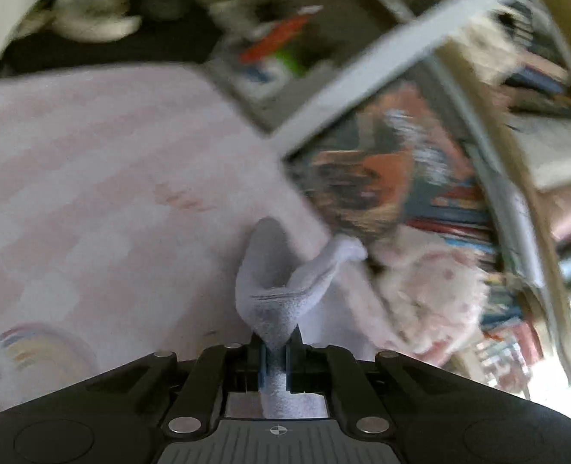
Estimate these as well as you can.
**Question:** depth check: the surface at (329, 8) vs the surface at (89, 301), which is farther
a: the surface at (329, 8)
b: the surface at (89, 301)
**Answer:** a

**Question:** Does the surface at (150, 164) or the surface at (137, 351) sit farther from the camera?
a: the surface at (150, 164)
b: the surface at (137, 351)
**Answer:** a

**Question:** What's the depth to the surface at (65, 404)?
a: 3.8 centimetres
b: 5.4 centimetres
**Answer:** b

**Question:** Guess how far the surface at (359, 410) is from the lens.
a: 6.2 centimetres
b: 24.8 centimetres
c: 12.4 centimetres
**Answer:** a

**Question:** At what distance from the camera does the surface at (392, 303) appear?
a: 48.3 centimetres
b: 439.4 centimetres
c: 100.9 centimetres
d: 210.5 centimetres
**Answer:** a

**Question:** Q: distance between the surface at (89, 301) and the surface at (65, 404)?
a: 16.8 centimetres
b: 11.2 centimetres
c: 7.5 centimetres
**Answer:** b

